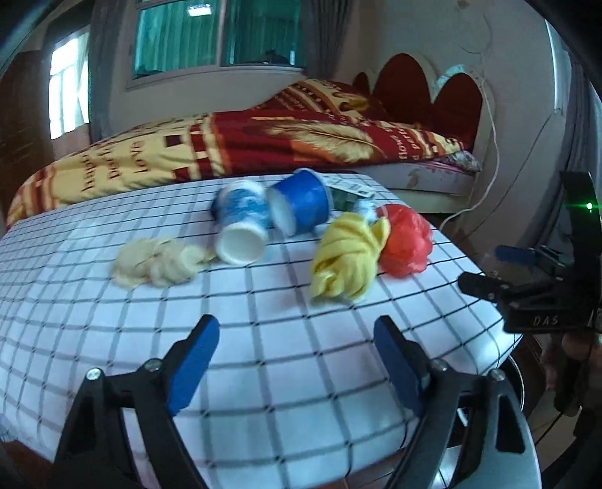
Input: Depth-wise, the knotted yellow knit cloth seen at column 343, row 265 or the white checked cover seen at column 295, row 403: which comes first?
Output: the white checked cover
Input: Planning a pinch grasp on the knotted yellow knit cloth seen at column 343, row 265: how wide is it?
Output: approx. 58 millimetres
